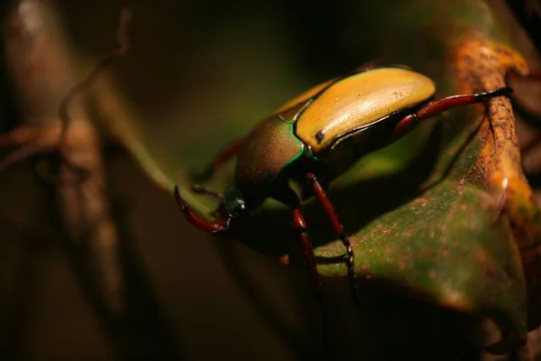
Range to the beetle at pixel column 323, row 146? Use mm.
64

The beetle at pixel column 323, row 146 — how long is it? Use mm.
30

